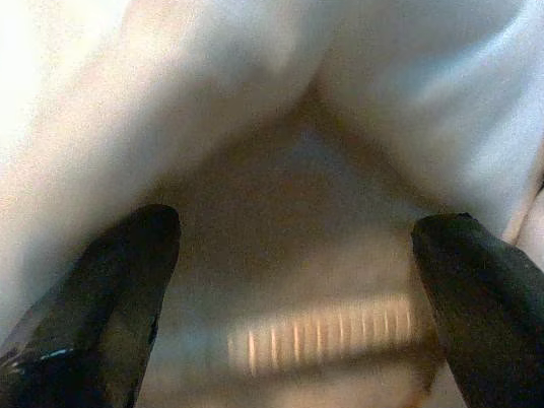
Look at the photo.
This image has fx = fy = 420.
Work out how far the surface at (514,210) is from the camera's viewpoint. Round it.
Looks like 4 in.
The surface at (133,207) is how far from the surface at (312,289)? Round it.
Approximately 2 in.
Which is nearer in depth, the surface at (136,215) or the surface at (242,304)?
The surface at (136,215) is closest.
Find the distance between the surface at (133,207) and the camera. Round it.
Maybe 3 in.
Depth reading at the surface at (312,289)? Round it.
It's 4 in away.
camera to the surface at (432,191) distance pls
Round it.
I'd say 4 in.
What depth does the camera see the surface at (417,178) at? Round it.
About 4 in.
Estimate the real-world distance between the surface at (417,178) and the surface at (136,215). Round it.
That's roughly 2 in.
